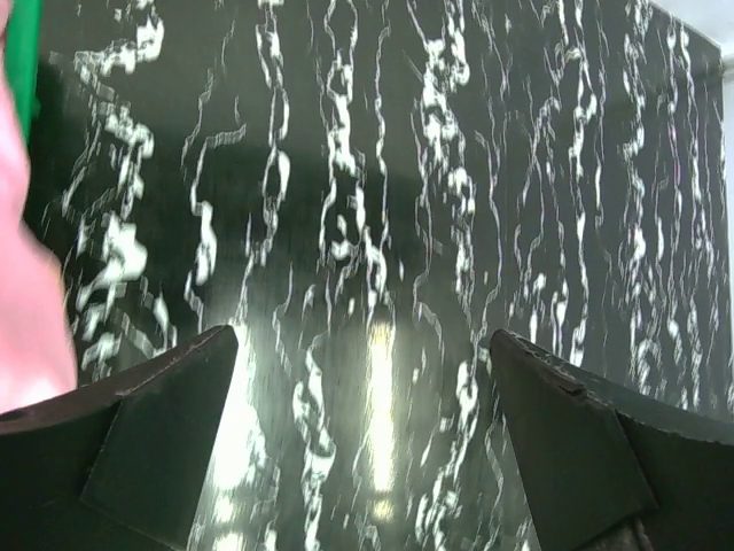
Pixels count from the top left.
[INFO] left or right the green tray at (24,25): left
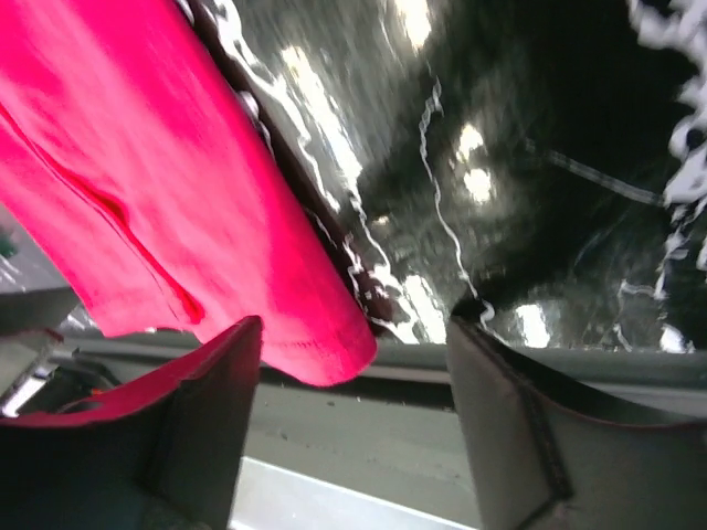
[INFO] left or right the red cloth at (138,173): left
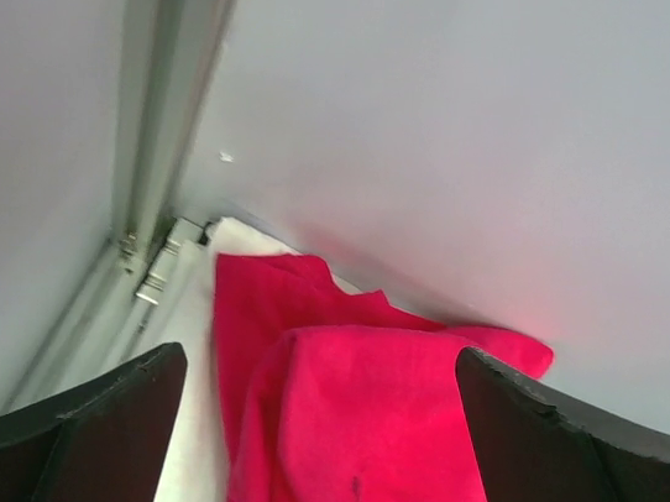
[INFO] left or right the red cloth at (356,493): right
